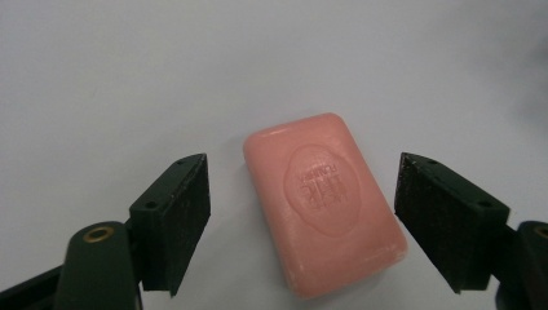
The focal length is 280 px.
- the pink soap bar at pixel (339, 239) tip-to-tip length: 75 mm
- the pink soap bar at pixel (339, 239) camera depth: 114 mm
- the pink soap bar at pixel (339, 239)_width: 51 mm
